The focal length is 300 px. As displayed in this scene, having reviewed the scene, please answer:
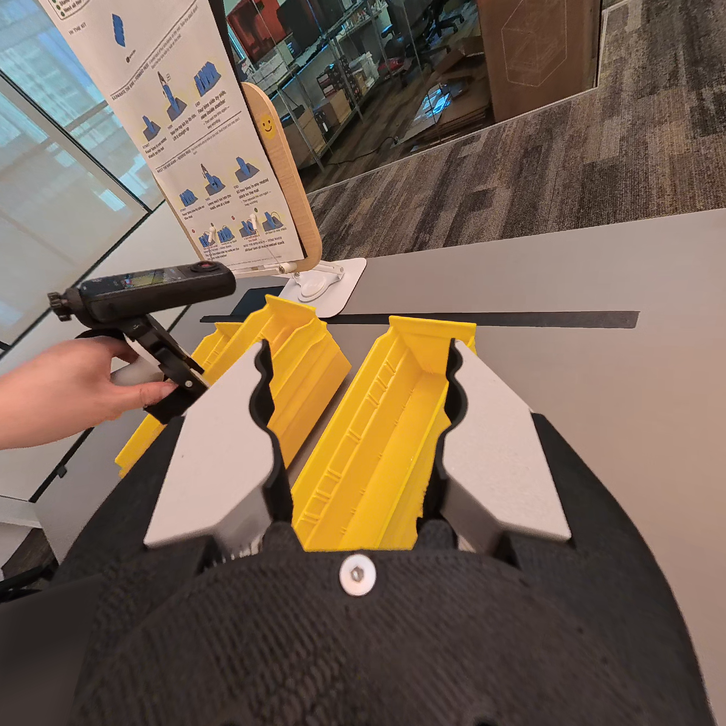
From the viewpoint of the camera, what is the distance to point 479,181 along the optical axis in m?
1.922

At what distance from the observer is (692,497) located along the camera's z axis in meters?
0.240

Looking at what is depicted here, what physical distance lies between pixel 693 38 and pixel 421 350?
2835 millimetres

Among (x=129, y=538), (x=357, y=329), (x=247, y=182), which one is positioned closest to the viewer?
(x=129, y=538)

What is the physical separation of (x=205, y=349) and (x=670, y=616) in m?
0.633

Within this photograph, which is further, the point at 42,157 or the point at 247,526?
the point at 42,157

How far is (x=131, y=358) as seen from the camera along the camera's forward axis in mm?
281

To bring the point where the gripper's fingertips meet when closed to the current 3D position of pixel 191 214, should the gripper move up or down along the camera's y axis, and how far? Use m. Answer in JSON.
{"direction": "up", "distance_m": 0.258}

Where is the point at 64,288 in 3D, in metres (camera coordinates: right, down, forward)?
(-2.346, -0.584, 2.394)

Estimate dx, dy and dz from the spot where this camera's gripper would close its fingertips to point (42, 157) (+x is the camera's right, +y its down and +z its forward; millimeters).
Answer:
(-2374, -1509, 2102)

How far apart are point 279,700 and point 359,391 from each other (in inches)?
11.88

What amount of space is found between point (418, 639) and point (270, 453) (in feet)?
0.158

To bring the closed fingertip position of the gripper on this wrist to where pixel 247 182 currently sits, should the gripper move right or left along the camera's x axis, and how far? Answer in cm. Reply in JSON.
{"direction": "left", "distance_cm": 16.6}

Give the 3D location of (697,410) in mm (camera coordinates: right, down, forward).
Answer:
(294, 42, 267)

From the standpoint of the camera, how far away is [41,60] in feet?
7.269

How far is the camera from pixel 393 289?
1.835 feet

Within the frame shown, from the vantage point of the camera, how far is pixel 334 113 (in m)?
3.628

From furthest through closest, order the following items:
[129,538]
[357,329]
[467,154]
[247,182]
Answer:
[467,154], [357,329], [247,182], [129,538]

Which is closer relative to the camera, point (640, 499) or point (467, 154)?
point (640, 499)

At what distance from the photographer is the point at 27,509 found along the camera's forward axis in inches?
83.81

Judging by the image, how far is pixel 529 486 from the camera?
6.8 cm

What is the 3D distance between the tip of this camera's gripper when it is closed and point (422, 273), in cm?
42.9

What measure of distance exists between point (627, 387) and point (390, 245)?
187.3 cm

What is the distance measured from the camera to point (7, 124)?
2.115 m

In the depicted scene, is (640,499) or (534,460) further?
(640,499)

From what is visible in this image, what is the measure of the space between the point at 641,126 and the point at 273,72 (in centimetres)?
296.6

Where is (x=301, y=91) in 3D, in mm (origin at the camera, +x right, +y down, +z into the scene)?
(-763, -3369, 3782)
